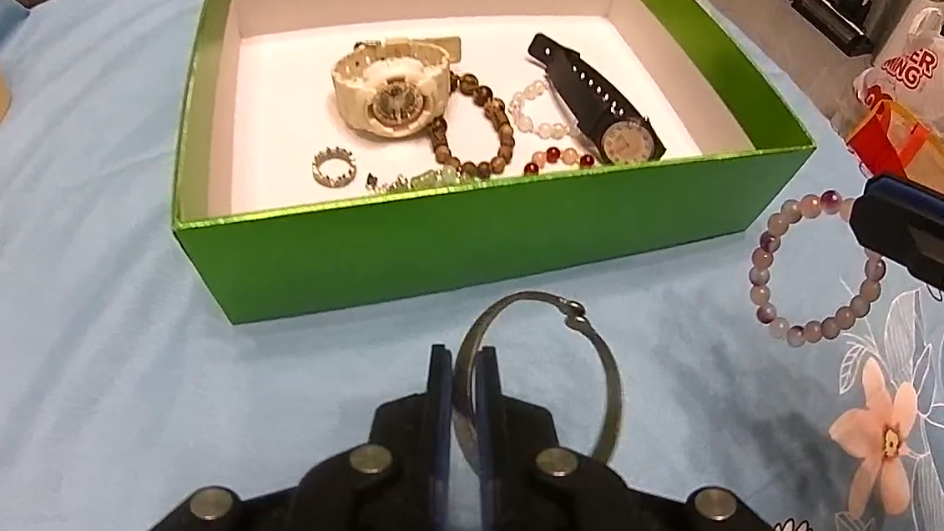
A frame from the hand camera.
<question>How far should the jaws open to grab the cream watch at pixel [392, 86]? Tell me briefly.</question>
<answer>Just about 0.058 m.</answer>
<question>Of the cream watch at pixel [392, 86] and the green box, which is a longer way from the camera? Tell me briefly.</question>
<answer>The more distant is the cream watch.</answer>
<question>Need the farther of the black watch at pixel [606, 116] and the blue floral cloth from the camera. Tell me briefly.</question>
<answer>The black watch, by depth.</answer>
